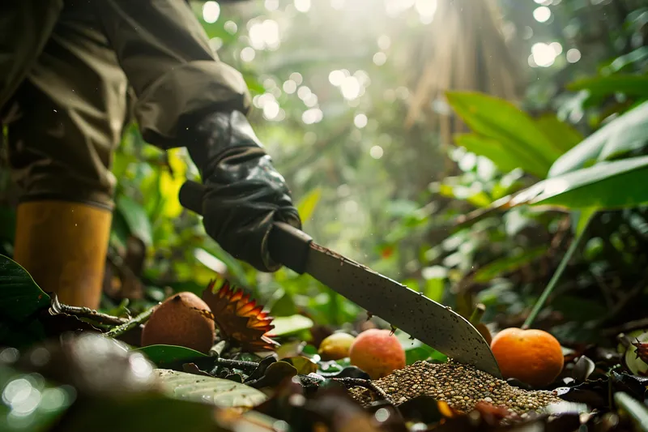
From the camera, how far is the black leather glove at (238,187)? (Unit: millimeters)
approximately 822 millimeters

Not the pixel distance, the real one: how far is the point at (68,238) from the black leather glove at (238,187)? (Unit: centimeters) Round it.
approximately 29 centimeters

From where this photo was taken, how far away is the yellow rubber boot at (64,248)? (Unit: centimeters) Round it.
approximately 92 centimeters

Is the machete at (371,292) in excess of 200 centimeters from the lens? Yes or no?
no

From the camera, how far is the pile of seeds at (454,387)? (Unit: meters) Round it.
approximately 0.67 meters

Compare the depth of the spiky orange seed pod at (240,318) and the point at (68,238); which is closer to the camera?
the spiky orange seed pod at (240,318)

